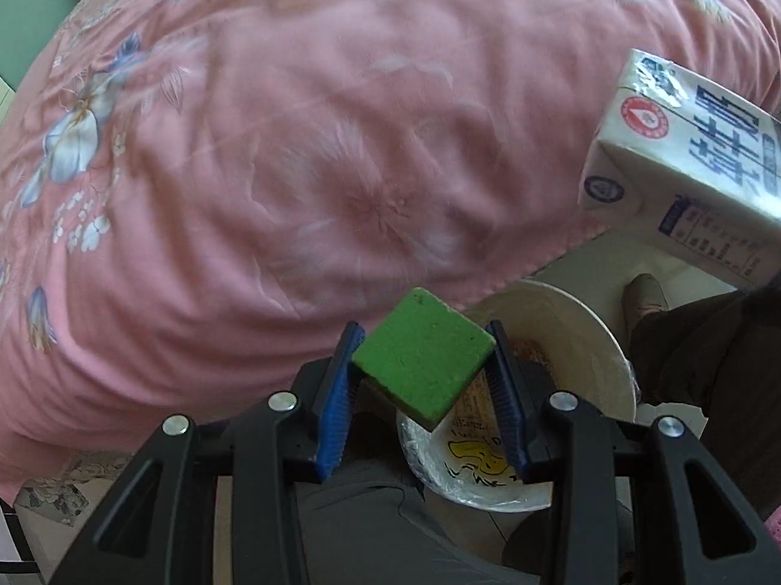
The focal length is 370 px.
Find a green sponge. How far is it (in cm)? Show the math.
Location: (424, 353)
Edge pixels: (380, 324), (465, 387)
Span in the image = √((465 - 380)² + (387 - 324)²) = 106 px
Actual span ≈ 2.9 cm
Depth = focal length · actual span / span in the image = 370 · 2.9 / 106 = 10.1 cm
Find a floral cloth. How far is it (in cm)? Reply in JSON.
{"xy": [237, 155], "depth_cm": 17.6}
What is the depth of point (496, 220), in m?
0.22
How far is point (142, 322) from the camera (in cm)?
16.9
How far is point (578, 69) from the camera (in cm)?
18.8
